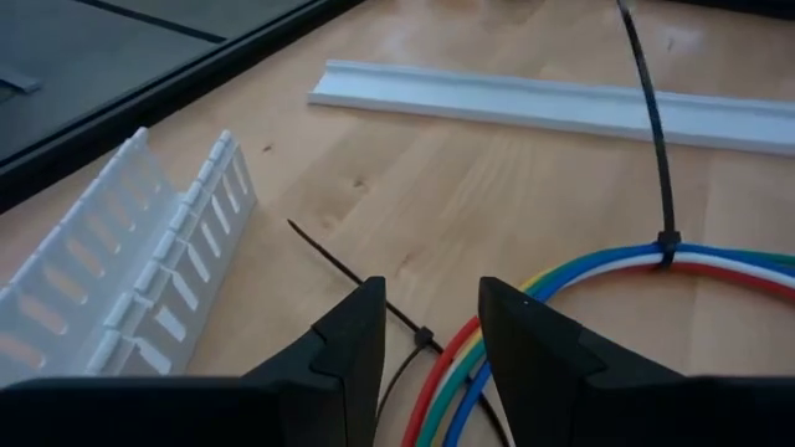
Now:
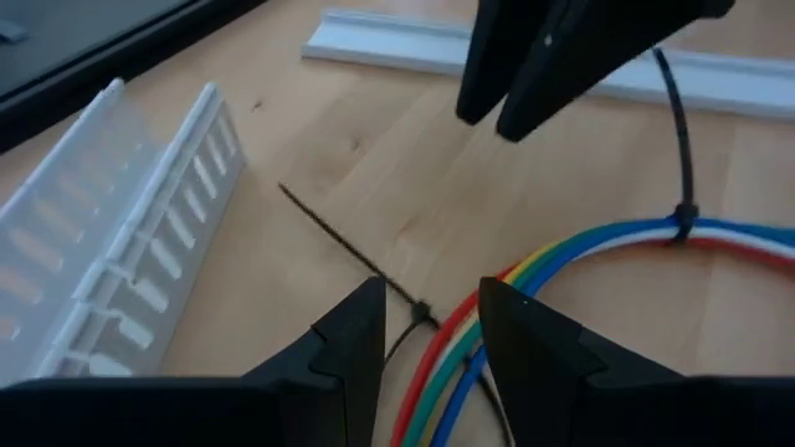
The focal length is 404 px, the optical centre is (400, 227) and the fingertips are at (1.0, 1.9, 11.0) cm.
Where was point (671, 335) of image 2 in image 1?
[664, 354]
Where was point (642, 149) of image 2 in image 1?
[625, 182]
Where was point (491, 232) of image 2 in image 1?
[487, 262]
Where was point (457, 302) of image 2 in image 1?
[459, 327]
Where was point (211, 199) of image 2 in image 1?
[226, 235]
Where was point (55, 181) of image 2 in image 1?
[84, 222]
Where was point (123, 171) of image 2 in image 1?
[144, 212]
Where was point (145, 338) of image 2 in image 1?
[164, 366]
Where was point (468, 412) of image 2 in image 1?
[469, 437]
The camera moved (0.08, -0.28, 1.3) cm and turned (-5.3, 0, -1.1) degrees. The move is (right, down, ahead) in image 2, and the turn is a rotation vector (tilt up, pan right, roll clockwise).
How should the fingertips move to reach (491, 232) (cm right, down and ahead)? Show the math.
In image 1: (487, 262)
Lens distortion: small
Corrected for the turn = (487, 262) rotated by (5.3, 0, 1.1) degrees = (486, 226)
Parallax in y = 226 - 232 = -6 px, too small to triangulate
Depth ≈ 18.7 cm
Right of the camera = (x - centre x) * depth / focal length = (491 - 400) * 18.7 / 404 = 4.2 cm
Down from the camera = (y - centre y) * depth / focal length = (232 - 227) * 18.7 / 404 = 0.2 cm
From the fingertips = (right, down, depth) - fingertips = (4.2, 0.2, 18.7) - (1.0, 1.9, 11.0) = (3.2, -1.7, 7.7) cm
Between the fingers? no
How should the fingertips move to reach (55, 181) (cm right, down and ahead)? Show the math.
In image 1: (84, 222)
Lens distortion: small
Corrected for the turn = (84, 222) rotated by (5.3, 0, 1.1) degrees = (83, 178)
Parallax in x = 83 - 55 = 28 px
Pixels from centre = 83 - 400 = -317 px
Depth = (focal length * move right - pixels from centre * move ahead) / parallax = (404 * 0.08 - (-317) * 1.3) / 28 = (32.32 - (-412.1)) / 28 = 444.42 / 28 = 15.9 cm
Right of the camera ≈ -13.8 cm
Down from the camera ≈ -1.8 cm
From the fingertips = (right, down, depth) - fingertips = (-13.8, -1.8, 15.9) - (1.0, 1.9, 11.0) = (-14.8, -3.7, 4.9) cm
Between the fingers? no
